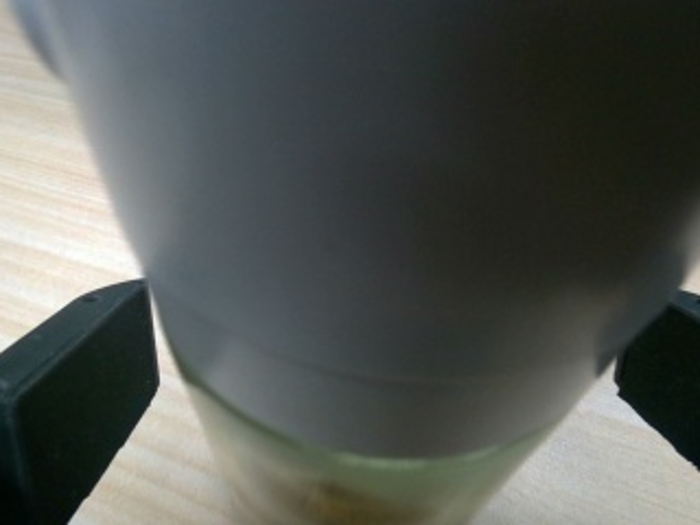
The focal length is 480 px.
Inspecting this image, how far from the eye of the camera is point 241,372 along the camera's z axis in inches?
1.93

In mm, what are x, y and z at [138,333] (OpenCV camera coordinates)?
(-38, 13, 84)

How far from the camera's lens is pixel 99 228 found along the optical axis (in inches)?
7.91

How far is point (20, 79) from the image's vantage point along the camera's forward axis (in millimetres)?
280

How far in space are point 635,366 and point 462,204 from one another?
7.6cm

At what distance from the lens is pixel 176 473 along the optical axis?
13.6 centimetres

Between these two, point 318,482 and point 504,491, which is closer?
point 318,482

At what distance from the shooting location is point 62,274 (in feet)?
0.598

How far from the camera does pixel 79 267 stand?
0.607 feet

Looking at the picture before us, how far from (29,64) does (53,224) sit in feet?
0.528

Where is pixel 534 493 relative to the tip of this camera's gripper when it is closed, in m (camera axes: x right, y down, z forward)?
(0.048, 0.061, 0.027)

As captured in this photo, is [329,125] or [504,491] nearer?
[329,125]

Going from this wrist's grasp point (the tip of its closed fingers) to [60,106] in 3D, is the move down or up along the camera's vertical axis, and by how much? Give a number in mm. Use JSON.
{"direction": "up", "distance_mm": 95}

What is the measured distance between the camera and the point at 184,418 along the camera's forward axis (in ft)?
0.483

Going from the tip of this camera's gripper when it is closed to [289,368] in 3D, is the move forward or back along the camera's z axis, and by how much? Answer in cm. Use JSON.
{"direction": "back", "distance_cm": 6.8}

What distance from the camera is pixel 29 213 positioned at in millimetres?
204

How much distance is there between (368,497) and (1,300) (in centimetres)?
16.8

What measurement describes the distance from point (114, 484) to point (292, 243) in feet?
0.438

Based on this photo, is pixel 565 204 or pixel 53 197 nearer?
pixel 565 204

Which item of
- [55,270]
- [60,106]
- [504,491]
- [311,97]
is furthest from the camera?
[60,106]

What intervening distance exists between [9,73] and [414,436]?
344 mm

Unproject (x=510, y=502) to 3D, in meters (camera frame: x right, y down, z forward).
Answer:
(0.046, 0.069, 0.137)

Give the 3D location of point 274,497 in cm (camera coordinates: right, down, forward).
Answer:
(-1.3, 4.0, 8.0)

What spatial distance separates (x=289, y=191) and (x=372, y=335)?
1.5 centimetres

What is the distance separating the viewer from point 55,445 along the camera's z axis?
0.062 meters

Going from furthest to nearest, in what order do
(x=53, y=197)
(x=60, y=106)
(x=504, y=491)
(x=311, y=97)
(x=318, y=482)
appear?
(x=60, y=106), (x=53, y=197), (x=504, y=491), (x=318, y=482), (x=311, y=97)

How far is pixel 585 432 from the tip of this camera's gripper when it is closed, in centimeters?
9.4
